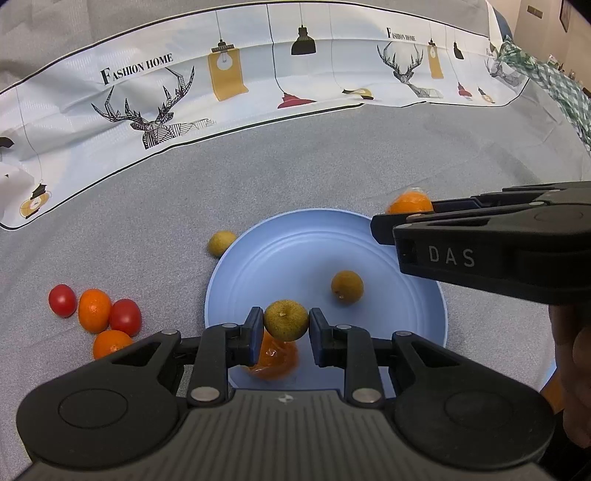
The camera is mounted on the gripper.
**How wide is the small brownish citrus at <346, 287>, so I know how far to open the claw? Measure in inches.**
1.1 in

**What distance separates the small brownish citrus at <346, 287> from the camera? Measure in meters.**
0.223 m

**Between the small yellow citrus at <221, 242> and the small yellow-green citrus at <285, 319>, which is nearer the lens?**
the small yellow-green citrus

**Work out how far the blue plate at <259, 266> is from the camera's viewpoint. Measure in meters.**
0.248 m

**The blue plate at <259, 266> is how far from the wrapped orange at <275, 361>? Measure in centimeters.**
9.4 cm

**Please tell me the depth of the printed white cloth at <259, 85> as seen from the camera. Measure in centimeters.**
47.1 cm

